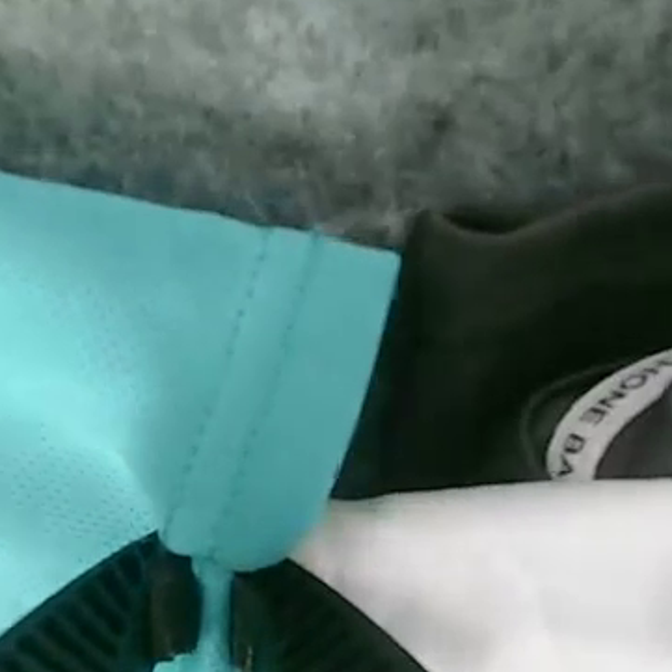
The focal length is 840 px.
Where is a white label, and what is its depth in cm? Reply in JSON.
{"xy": [607, 408], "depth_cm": 11.8}
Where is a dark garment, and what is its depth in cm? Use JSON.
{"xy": [520, 317], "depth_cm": 12.1}
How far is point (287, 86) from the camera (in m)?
0.110
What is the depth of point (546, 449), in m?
0.123
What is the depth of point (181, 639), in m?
0.121
